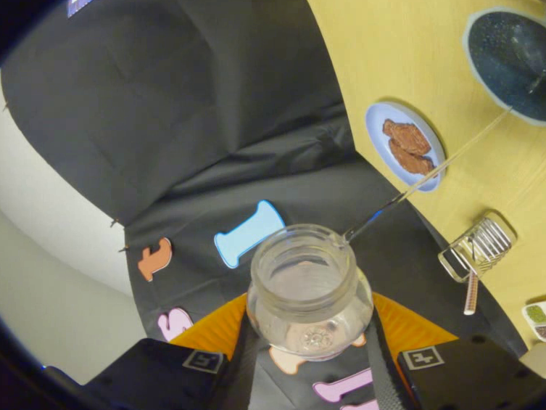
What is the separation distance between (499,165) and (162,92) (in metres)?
1.055

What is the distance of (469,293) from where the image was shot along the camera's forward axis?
18.5 centimetres

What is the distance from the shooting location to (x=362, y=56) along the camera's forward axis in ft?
0.985

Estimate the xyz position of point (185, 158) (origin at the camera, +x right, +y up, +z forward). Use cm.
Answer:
(-42.9, 24.9, 107.5)

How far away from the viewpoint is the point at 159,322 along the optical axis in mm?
848

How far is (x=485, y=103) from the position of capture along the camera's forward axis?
15.0 cm

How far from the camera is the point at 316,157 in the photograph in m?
0.878

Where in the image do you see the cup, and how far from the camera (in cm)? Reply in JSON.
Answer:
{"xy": [308, 298], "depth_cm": 9.7}

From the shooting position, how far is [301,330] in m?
0.098

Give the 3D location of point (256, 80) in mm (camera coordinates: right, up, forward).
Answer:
(-89, 563, 825)

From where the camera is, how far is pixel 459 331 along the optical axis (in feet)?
1.253

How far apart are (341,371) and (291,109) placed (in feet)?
3.674

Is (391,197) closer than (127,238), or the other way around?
(391,197)

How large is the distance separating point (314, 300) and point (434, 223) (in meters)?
0.509

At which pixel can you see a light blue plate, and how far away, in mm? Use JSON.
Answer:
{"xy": [378, 128], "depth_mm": 425}

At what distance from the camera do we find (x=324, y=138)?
0.901 m

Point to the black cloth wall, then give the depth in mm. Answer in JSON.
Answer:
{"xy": [172, 99], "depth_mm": 826}

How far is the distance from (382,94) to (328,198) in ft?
1.499

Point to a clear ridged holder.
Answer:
[476,250]

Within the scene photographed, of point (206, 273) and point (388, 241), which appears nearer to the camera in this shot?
point (388, 241)

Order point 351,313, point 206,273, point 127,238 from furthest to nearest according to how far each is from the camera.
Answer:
point 127,238 > point 206,273 > point 351,313
